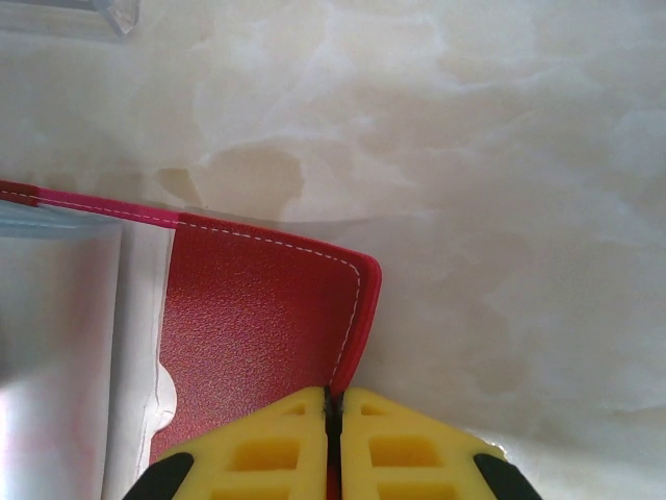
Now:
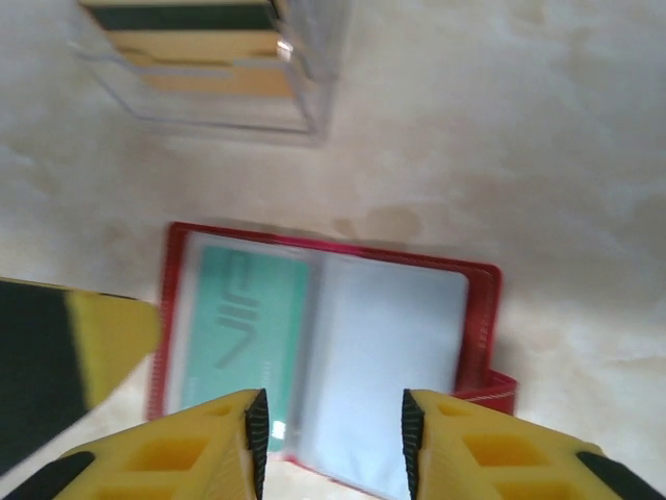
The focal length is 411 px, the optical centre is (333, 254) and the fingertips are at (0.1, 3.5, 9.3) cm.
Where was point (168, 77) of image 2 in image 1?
out of view
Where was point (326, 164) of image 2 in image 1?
[141, 66]
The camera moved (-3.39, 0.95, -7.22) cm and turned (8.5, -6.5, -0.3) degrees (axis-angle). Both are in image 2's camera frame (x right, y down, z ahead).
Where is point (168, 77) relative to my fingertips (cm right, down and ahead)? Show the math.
Same point in image 1: out of view, so can't triangulate
Depth by eye ≈ 19.3 cm
Right of the camera = (x − centre x) × depth ÷ focal length = (168 − 333) × 19.3 ÷ 411 = -7.7 cm
Down from the camera = (y − centre y) × depth ÷ focal length = (77 − 254) × 19.3 ÷ 411 = -8.3 cm
Offset = (right, down, depth) − fingertips = (-7.7, -8.3, 19.3) − (0.1, 3.5, 9.3) = (-7.8, -11.8, 10.0) cm
If I closed now, would that point be between the fingertips? no
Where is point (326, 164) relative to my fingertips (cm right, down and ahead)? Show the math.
Same point in image 1: (141, 66)
Lens distortion: small
Corrected for the turn = (141, 66) rotated by (-8.5, 6.5, 0.3) degrees = (204, 141)
Parallax in x = 204 − 326 = -122 px
Pixels from centre = 204 − 333 = -129 px
Depth = (focal length × move right − pixels from centre × move ahead) ÷ parallax = (411 × (-3.39) − (-129) × (-7.22)) ÷ (-122) = (-1393.29 − 931.38) ÷ (-122) = -2324.67 ÷ (-122) = 19.1 cm
Right of the camera = (x − centre x) × depth ÷ focal length = (326 − 333) × 19.1 ÷ 411 = -0.3 cm
Down from the camera = (y − centre y) × depth ÷ focal length = (164 − 254) × 19.1 ÷ 411 = -4.2 cm
Offset = (right, down, depth) − fingertips = (-0.3, -4.2, 19.1) − (0.1, 3.5, 9.3) = (-0.4, -7.7, 9.8) cm
If I closed now, would that point be between the fingertips? no
